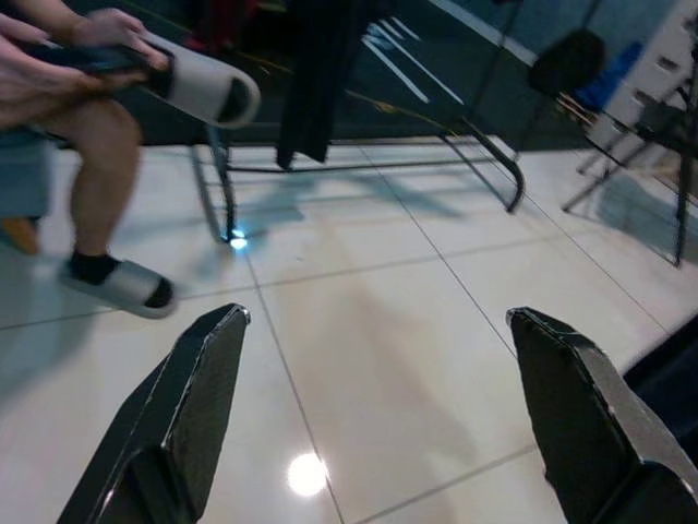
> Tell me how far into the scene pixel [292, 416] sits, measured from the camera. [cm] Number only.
85.1
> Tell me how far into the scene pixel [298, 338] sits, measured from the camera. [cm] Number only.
97.7
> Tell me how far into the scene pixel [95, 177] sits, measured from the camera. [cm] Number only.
78.1
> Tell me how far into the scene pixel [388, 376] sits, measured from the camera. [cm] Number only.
95.6
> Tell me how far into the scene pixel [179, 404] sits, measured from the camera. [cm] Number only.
6.9
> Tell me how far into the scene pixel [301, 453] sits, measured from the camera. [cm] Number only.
80.7
